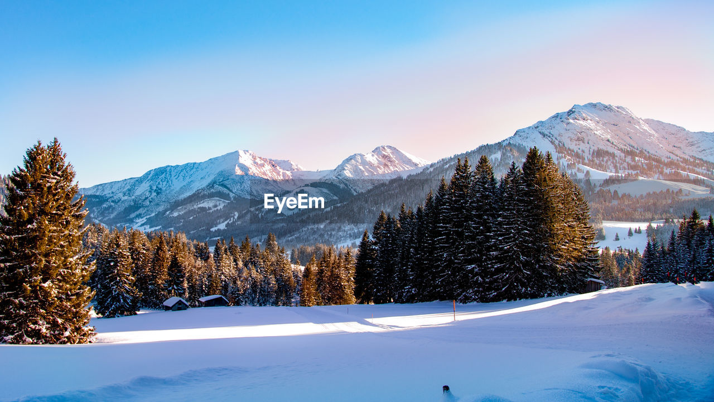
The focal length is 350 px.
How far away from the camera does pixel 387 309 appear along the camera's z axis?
34812mm

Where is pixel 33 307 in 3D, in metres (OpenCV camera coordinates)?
(-14.35, 4.74, 15.63)

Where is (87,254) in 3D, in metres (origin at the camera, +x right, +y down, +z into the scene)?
(-13.62, 2.70, 17.81)

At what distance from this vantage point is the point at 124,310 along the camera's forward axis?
150 feet

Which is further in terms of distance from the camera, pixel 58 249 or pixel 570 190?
pixel 570 190

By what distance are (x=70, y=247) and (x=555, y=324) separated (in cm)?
2423

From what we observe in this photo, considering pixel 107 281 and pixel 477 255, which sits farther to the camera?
pixel 107 281

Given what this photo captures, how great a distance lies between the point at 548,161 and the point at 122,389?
3768 cm

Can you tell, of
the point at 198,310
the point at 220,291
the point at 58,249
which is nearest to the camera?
the point at 58,249

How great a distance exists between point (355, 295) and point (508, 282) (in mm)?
30609

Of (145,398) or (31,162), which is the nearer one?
(145,398)

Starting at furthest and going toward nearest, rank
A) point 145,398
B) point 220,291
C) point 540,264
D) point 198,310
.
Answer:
point 220,291, point 198,310, point 540,264, point 145,398

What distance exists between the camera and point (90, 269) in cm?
1777

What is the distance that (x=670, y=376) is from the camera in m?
7.96

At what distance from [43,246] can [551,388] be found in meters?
20.6

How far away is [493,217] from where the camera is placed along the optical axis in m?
35.3

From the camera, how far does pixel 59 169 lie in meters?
18.1

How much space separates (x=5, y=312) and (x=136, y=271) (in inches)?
2010

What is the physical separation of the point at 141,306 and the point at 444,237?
58930 mm

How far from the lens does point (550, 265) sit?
31.9m

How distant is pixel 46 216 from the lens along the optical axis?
55.4ft

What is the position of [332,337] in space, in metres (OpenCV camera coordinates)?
(-1.21, 6.79, 17.52)

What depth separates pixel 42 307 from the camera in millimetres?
15883
